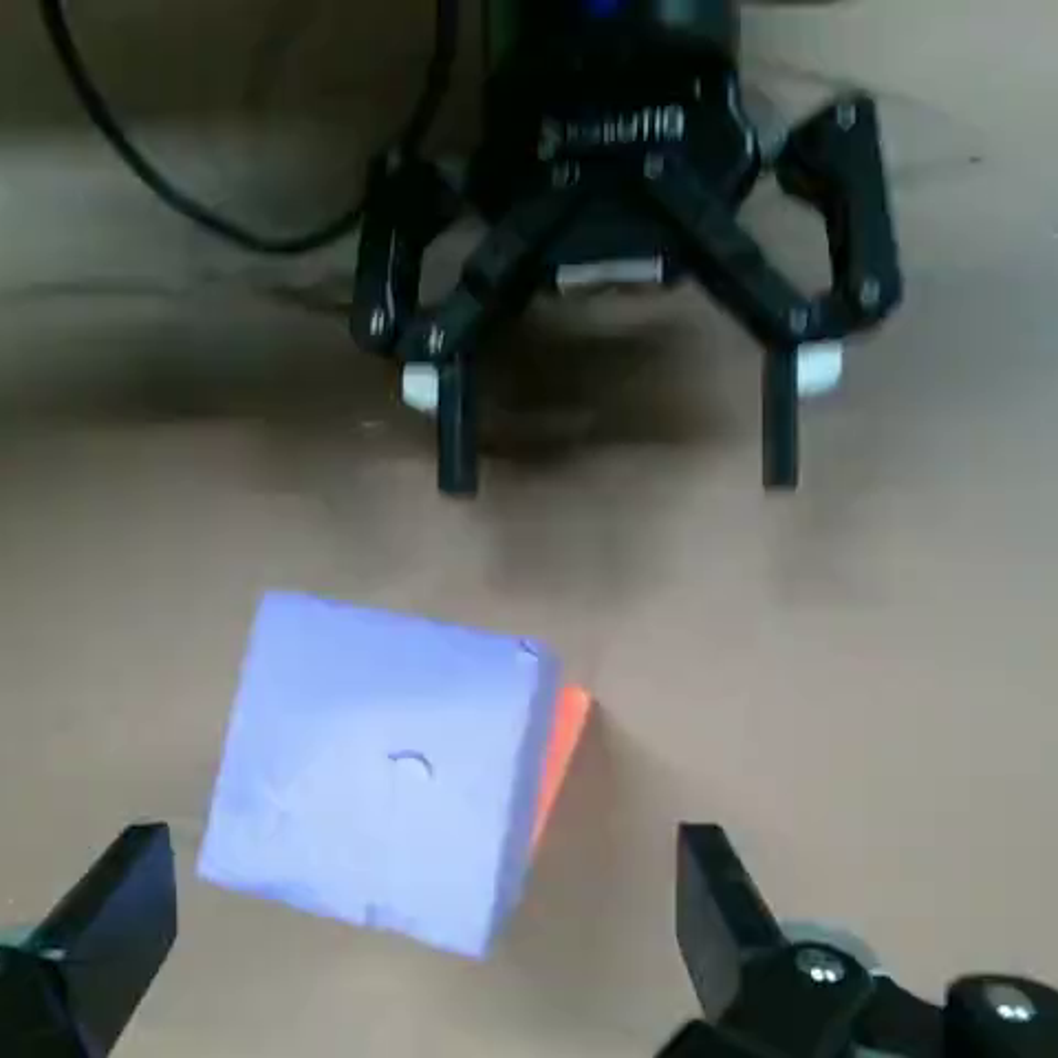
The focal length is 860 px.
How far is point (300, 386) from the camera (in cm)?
32.7
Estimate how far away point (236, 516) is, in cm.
32.1
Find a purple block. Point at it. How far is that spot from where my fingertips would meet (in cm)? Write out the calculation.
Where the fingertips would meet: at (432, 831), depth ~ 15.6 cm
Purple block: at (391, 732), depth ~ 18.5 cm
Ahead = object depth - fingertip depth = 18.5 - 15.6 = 2.9 cm
Right of the fingertips ~ -1.0 cm
Down from the fingertips ~ -1.1 cm
Distance = sqrt(ahead**2 + right**2 + down**2) = sqrt(2.9**2 + (-1.0)**2 + (-1.1)**2) = 3.3 cm
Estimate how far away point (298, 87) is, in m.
0.355
